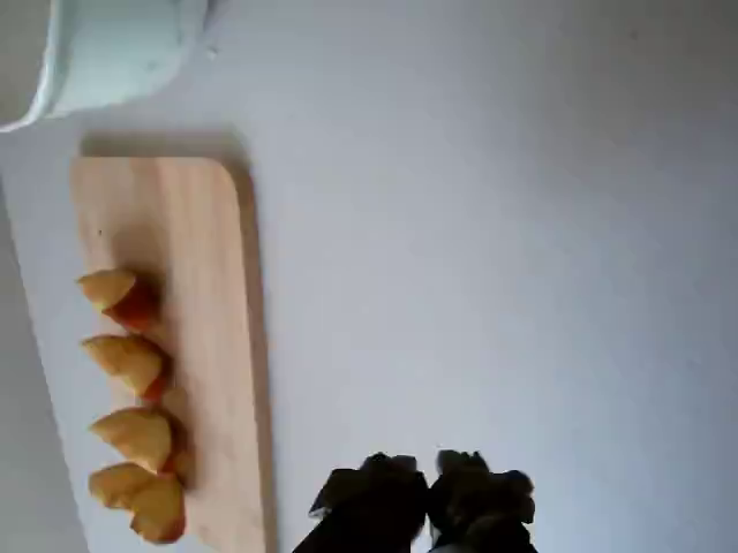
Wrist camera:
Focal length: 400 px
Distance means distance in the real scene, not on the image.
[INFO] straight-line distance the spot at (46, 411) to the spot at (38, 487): 9 centimetres.
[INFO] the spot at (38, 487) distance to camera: 43 centimetres.
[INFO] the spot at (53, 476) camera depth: 44 centimetres.
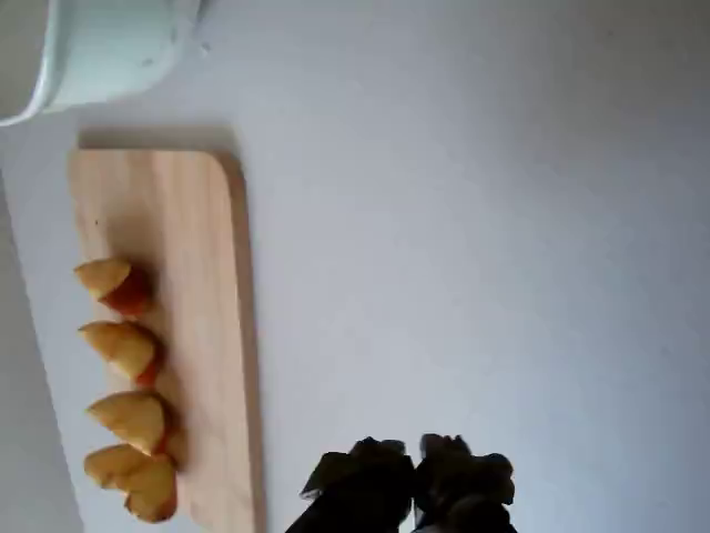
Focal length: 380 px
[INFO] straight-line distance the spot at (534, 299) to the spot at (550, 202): 3 centimetres.
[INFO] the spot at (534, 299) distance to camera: 13 centimetres.
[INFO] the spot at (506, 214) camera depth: 13 centimetres.
